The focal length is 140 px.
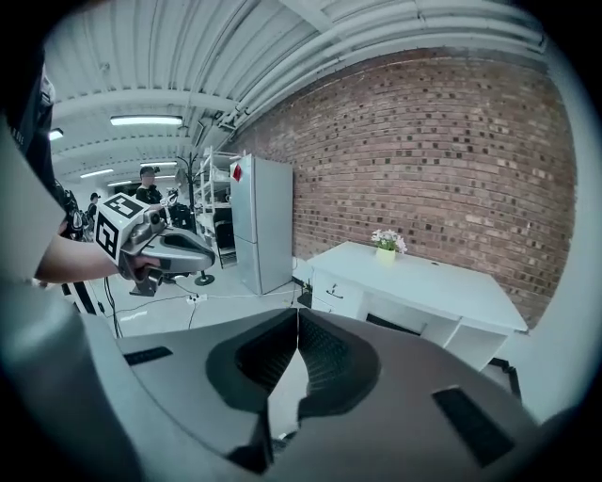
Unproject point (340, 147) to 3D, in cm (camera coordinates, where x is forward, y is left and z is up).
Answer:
(117.7, -38.5, 87.1)

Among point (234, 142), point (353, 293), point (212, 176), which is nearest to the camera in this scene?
point (353, 293)

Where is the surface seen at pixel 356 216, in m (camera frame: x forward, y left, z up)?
(1.234, -0.508, 0.216)

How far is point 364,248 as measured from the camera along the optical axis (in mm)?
1110

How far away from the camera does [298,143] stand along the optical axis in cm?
150.3

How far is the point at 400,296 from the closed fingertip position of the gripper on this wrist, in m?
0.63

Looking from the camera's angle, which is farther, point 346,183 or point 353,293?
point 346,183

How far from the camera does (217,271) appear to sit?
6.991ft

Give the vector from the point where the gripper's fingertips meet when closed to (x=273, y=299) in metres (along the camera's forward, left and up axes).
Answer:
(1.462, 0.304, -0.644)

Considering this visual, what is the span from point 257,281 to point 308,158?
4.916 feet

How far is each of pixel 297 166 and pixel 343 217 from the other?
33.42 inches

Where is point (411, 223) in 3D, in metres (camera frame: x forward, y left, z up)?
(0.920, -0.847, 0.124)

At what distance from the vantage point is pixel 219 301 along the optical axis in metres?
1.45

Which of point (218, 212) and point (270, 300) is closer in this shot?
point (270, 300)

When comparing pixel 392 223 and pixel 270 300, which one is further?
pixel 270 300

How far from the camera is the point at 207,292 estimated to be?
1.59 m

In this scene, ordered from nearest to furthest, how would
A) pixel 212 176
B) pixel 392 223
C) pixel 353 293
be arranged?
pixel 353 293 < pixel 392 223 < pixel 212 176

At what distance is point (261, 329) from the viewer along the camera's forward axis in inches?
2.62

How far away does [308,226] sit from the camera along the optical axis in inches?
65.19

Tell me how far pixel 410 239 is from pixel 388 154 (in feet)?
2.25

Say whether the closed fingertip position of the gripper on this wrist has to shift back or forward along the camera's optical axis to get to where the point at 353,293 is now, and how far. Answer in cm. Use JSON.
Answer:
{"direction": "forward", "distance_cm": 64.2}

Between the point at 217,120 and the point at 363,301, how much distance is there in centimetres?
360.9

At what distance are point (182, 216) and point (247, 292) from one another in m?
4.19

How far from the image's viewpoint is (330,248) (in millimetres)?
1494

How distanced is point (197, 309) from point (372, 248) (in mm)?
1877

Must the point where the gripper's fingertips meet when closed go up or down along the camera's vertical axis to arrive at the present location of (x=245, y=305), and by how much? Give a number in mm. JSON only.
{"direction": "down", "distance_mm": 675}

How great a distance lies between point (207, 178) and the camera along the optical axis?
8.925 feet
